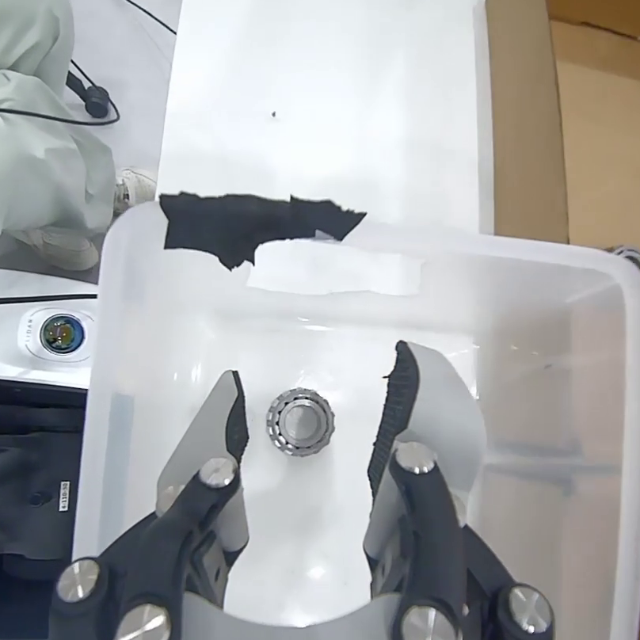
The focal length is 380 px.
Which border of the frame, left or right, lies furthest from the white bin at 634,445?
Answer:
left
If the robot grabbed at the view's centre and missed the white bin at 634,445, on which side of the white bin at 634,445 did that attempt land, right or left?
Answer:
left
